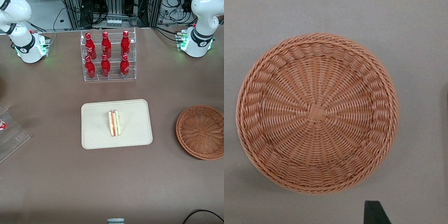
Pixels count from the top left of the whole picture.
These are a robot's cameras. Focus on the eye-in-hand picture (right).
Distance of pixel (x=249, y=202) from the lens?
I'd say 621 mm.
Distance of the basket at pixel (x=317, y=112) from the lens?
I'd say 597 mm.
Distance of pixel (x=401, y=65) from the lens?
I'd say 620 mm.
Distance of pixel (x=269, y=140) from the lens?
I'd say 592 mm.
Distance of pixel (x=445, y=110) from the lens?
I'd say 643 mm.
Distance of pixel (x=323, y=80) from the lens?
I'd say 589 mm.
